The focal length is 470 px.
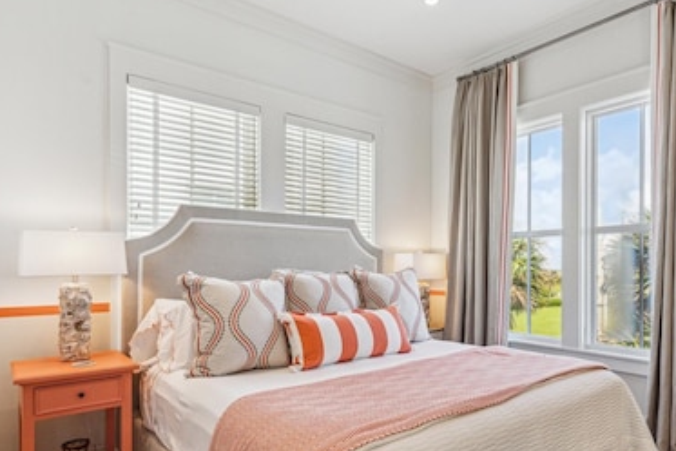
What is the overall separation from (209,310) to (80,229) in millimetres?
969

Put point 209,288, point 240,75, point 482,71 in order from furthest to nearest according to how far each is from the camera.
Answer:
1. point 482,71
2. point 240,75
3. point 209,288

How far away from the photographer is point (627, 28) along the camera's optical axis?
119 inches

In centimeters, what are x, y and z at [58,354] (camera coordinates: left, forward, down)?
(141, 243, 66)

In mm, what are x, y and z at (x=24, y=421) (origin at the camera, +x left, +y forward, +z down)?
(1295, 1966, 819)

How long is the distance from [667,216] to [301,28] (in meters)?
2.70

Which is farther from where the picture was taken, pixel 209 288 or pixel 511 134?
pixel 511 134

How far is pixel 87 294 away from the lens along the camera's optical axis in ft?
7.67

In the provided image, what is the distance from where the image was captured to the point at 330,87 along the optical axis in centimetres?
371

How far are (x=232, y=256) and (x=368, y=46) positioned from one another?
2034mm

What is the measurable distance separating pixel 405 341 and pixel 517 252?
5.36 feet

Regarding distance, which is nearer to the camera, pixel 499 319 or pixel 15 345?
pixel 15 345

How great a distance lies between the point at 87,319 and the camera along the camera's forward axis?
7.61ft

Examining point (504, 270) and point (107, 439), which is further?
point (504, 270)

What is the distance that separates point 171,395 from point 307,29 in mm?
2672

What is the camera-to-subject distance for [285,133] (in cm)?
344

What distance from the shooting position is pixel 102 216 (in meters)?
2.70

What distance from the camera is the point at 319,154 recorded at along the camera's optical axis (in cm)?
363

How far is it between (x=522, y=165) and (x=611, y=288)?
1.15 m

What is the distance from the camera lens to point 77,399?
2100mm

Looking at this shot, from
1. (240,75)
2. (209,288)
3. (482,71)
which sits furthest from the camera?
(482,71)

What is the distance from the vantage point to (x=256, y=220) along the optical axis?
3157 millimetres

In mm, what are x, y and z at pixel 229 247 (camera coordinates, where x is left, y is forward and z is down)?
(676, 2991, 148)
